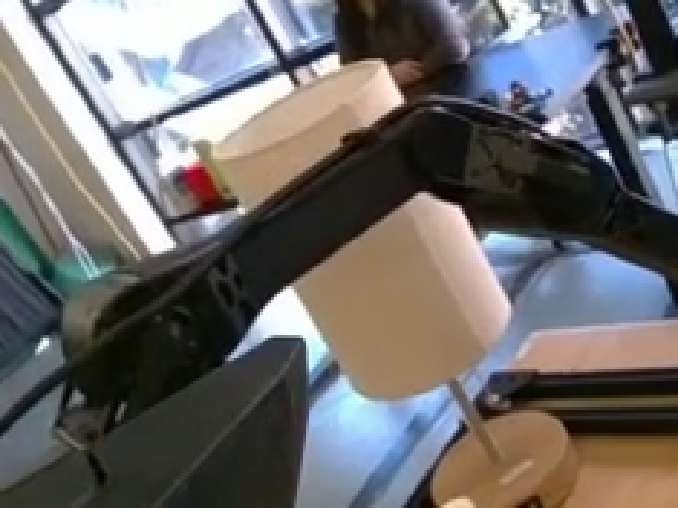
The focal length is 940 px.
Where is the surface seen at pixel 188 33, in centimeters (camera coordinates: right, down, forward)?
(-76.6, -114.9, 491.1)

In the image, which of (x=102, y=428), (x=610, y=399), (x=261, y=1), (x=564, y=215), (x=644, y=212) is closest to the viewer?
(x=102, y=428)

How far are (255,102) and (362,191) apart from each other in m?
4.469

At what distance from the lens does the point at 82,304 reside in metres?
0.454

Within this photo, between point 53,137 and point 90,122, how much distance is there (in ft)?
0.736

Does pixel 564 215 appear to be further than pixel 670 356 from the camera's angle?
No

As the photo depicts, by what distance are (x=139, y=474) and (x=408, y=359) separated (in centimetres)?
70.1

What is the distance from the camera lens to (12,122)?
18.221 ft

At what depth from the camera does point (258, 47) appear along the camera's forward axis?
469.9 centimetres

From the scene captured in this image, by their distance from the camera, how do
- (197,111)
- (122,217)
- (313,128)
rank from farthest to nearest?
(122,217), (197,111), (313,128)

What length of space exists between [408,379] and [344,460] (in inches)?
86.19

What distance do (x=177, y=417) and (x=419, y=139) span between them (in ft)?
1.442

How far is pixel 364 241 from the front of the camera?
2.381 ft

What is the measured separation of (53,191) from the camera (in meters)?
5.662

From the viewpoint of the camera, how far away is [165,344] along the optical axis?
42.1cm

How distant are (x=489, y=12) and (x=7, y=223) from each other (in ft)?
11.165

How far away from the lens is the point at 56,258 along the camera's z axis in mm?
5745

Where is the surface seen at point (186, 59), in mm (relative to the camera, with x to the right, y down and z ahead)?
(-796, -1035, 5016)

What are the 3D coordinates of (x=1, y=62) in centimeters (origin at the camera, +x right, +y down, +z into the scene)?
(-189.1, -109.0, 544.4)

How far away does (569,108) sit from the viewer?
2.155 meters

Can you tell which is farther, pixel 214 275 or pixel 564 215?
pixel 564 215

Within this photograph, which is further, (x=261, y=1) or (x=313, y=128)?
(x=261, y=1)

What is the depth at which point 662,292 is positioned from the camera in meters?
2.712
